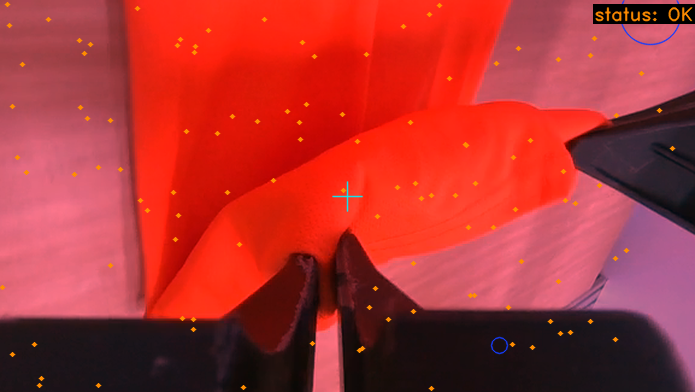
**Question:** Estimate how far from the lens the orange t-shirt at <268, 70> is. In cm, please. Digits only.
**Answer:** 19.0

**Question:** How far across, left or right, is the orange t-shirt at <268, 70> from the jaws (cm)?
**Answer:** left 2.5

